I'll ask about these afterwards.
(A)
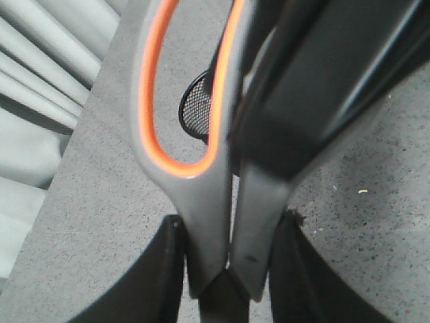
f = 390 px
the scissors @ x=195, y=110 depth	0.39 metres
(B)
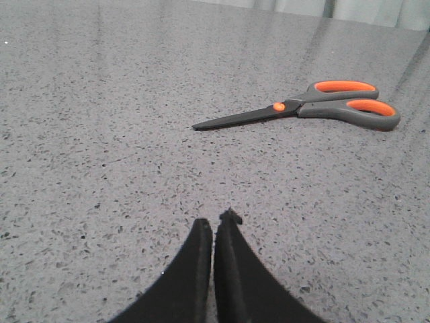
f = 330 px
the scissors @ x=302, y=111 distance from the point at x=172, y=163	0.13 metres
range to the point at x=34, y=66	0.29 metres
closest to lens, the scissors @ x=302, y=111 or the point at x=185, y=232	the point at x=185, y=232
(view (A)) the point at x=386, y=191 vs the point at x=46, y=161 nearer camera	the point at x=386, y=191
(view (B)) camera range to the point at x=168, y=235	0.17 metres
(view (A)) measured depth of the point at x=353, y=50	0.09 metres
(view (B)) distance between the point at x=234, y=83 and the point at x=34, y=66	0.18 metres
